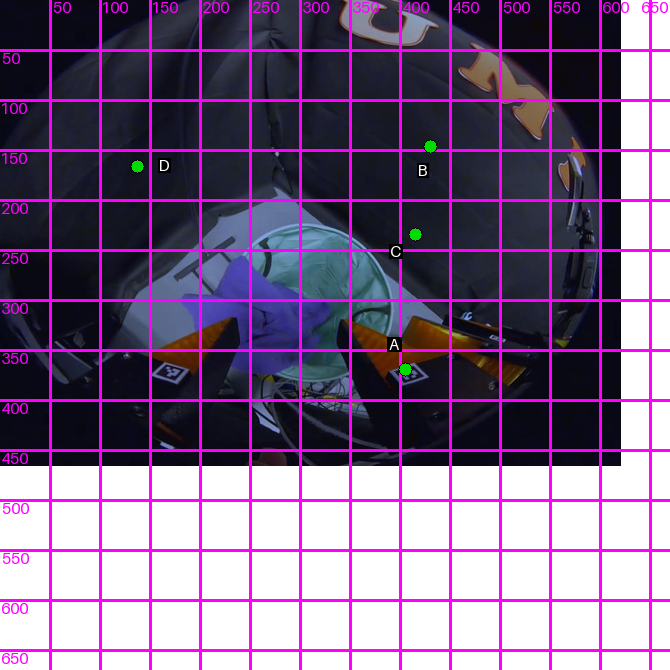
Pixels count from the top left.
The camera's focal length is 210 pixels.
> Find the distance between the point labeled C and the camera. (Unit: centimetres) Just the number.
79.0
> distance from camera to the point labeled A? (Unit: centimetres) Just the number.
7.3
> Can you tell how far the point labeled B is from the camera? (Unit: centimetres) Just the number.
53.3
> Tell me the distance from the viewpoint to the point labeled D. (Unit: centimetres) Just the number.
40.7
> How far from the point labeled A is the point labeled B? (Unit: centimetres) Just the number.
69.6
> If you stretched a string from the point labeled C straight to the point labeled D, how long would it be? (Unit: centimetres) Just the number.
103.1
